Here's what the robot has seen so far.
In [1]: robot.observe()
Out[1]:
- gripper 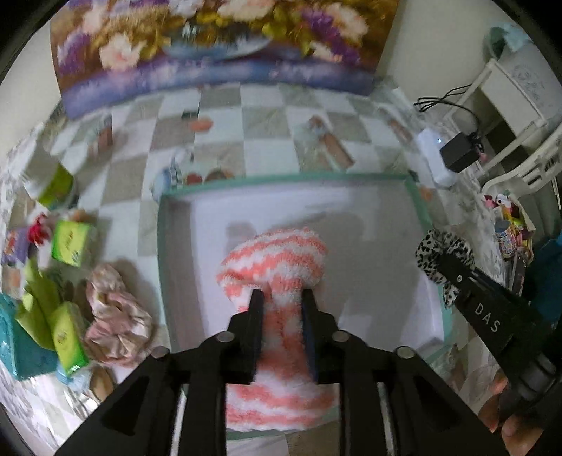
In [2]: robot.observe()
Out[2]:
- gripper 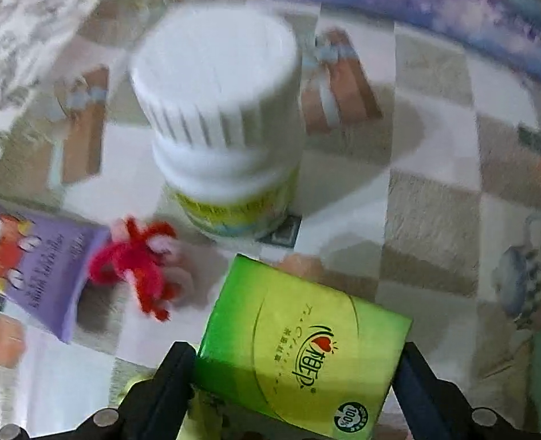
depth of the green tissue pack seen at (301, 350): 10.2 cm
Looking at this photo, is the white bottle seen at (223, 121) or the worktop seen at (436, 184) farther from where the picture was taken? the worktop
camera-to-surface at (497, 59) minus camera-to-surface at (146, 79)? 15.2 cm
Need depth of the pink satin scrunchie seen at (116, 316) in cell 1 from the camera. 14.3 cm
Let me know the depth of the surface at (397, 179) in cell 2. 19.4 cm
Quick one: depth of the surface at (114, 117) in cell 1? 22.9 cm
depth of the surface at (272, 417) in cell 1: 7.8 cm
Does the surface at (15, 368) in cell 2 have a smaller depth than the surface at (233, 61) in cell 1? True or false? true
